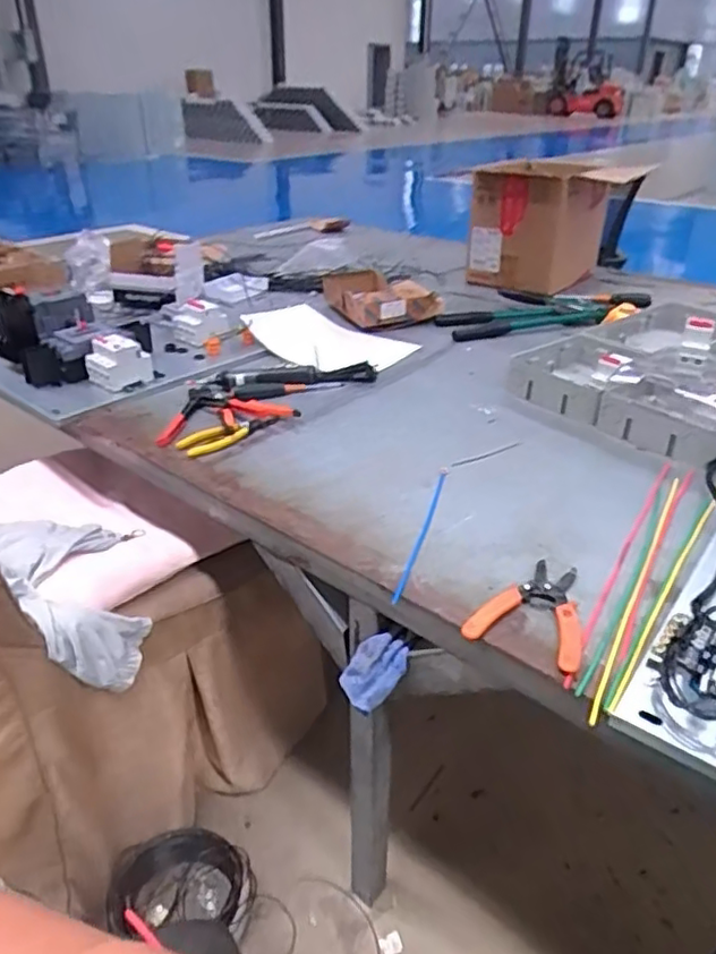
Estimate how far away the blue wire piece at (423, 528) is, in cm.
79.6
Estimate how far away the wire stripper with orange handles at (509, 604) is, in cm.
66.8
